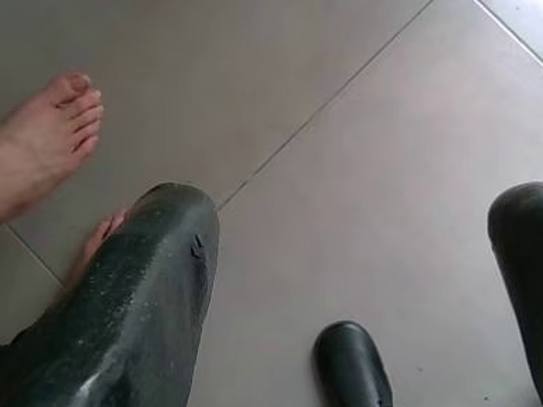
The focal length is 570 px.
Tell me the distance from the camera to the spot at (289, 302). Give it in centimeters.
Maybe 64.9 cm.
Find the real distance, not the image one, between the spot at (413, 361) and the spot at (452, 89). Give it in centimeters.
Just about 31.7 cm.
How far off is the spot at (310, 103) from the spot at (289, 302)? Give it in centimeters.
About 23.1 cm apart.
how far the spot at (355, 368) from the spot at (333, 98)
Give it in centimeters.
Just about 30.3 cm.
